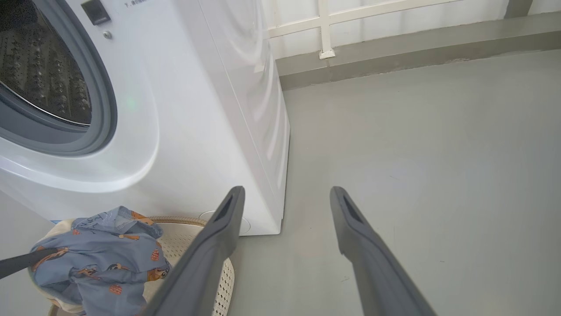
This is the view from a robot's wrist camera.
<question>what is distance between the spot at (447,134) and the grey gasket at (102,109)
Give it in mm. Roughly is fine.</question>
<answer>761 mm</answer>
<question>what depth is the spot at (270,250) at
Give it in mm. Roughly is fine.</question>
<answer>464 mm</answer>
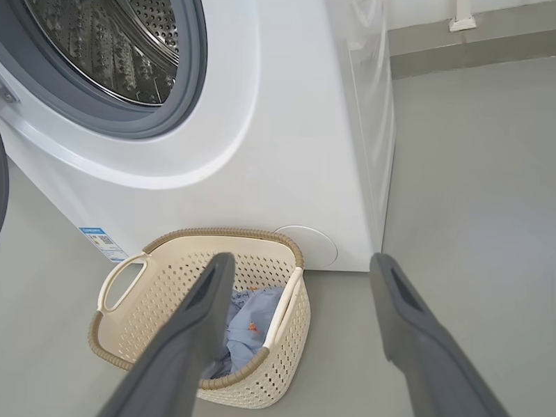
<question>what is distance between the washing machine at (276,132) and the spot at (478,133)
Give it in mm. Roughly is fine.</question>
<answer>548 mm</answer>
<question>what depth is the washing machine at (276,132) at
Give it in mm. Roughly is fine.</question>
<answer>391 mm</answer>
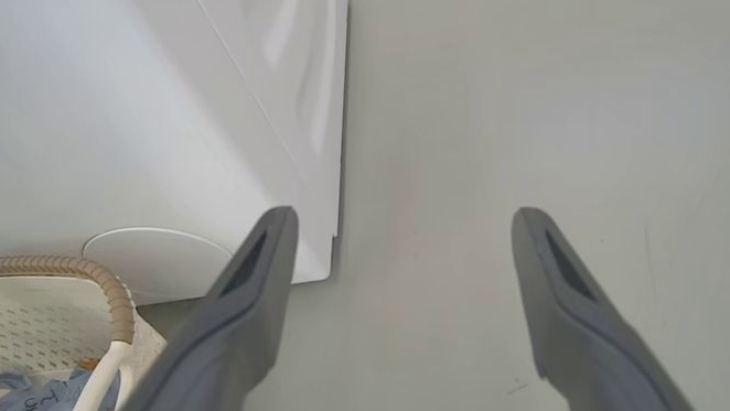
<question>what is distance between the spot at (605,193) and the spot at (250,361)
Give it in mm. Roughly is fine.</question>
<answer>389 mm</answer>
<question>what depth is the spot at (250,361) at
Give it in mm. Roughly is fine.</question>
<answer>83 mm</answer>
